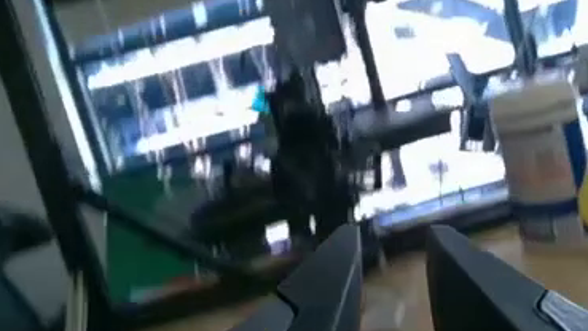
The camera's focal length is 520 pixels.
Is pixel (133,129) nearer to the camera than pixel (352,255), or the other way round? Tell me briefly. Pixel (352,255) is the nearer one.
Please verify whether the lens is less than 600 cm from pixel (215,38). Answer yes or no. yes
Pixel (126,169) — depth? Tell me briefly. It's about 356 cm away.
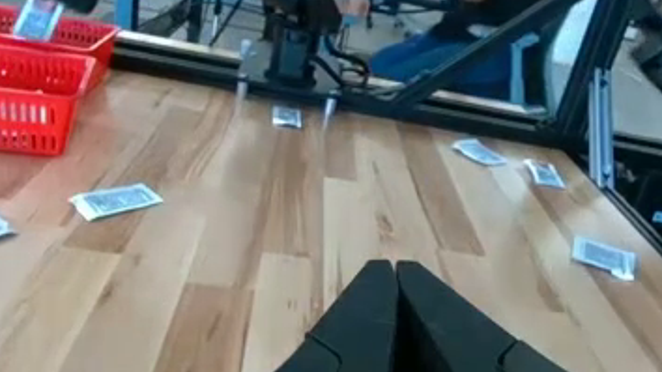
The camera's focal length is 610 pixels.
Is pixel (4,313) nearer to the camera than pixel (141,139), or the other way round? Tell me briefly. Pixel (4,313) is the nearer one.
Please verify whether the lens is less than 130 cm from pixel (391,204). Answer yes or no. yes
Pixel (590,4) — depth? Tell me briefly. It's about 76 cm away.
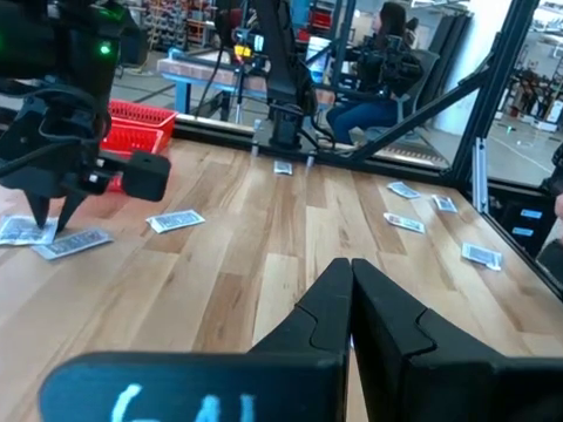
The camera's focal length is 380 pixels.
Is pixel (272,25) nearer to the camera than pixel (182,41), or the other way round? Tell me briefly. Pixel (272,25) is the nearer one.
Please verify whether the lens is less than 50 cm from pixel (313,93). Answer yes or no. no
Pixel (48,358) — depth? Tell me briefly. It's about 28 cm away.
